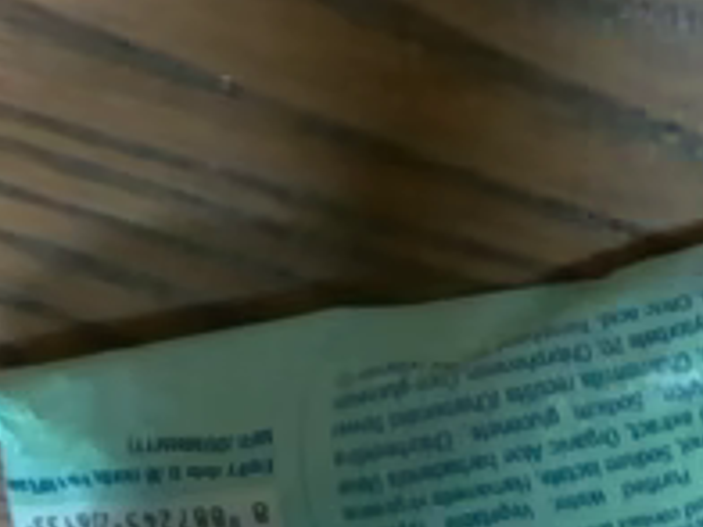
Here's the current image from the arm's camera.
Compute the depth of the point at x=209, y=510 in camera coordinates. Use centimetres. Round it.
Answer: 10 centimetres
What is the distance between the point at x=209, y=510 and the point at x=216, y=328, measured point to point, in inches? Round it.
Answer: 1 inch
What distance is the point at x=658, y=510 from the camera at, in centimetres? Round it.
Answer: 10 centimetres
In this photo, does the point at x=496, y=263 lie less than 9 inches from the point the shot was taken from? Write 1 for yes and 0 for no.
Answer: 1
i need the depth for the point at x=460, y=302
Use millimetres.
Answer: 116 millimetres
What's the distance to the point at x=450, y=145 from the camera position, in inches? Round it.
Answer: 5 inches
